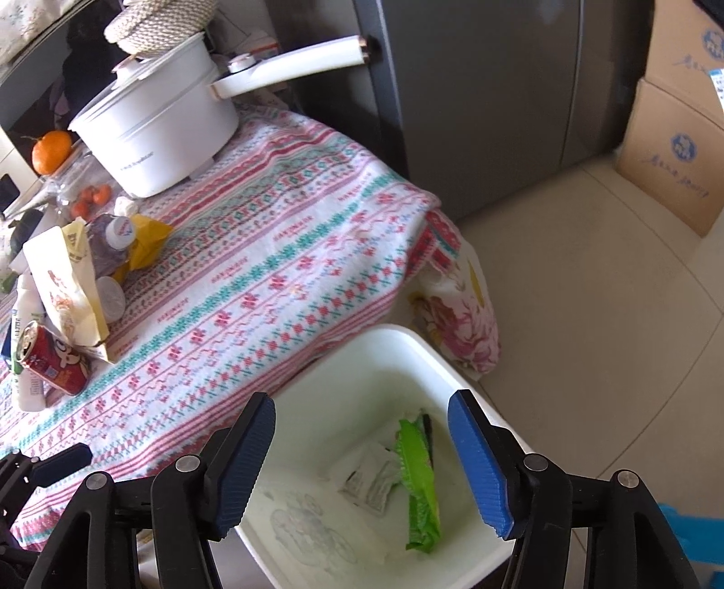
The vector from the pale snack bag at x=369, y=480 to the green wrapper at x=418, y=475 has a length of 12.9 cm.
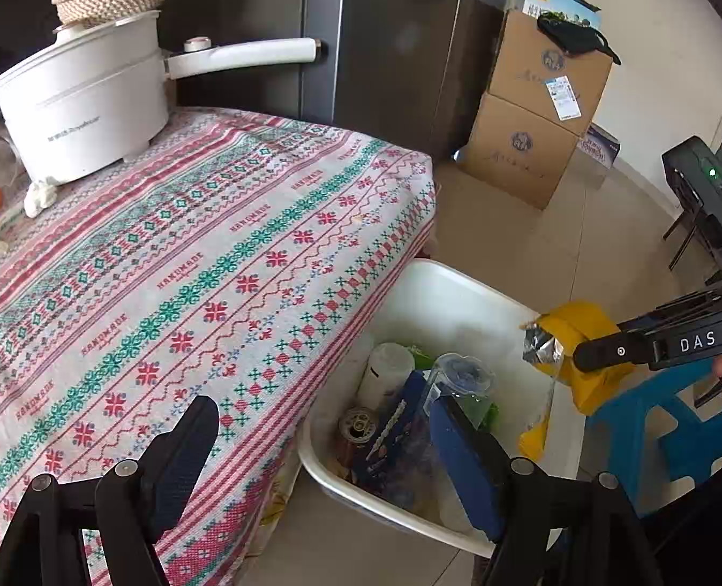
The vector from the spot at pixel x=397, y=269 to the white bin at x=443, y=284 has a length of 9.5 cm.
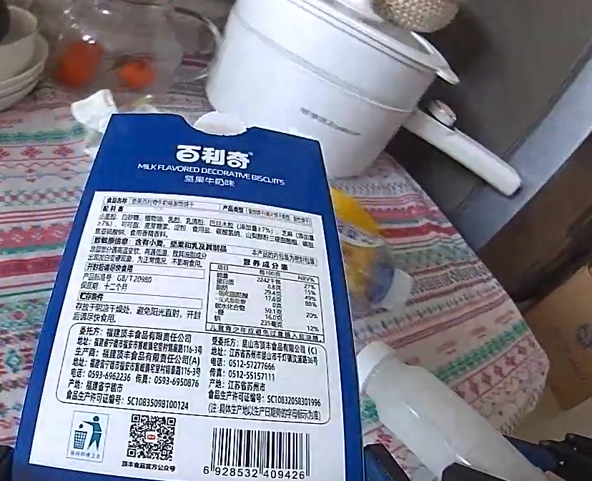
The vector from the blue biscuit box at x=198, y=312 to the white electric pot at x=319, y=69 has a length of 33.3 cm.
